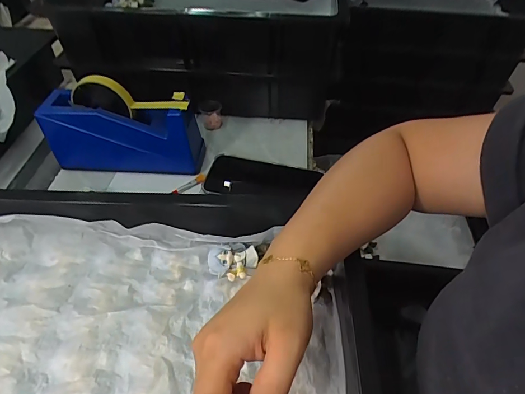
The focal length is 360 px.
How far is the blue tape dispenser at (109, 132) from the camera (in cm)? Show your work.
Opposite edges: (35, 120), (198, 127)
True size ≈ 22.5 cm
Size in pixels = √((198 − 35)² + (127 − 120)²) = 163 px
Distance from the camera = focal length × true size ÷ size in pixels = 360 × 22.5 ÷ 163 = 49.7 cm
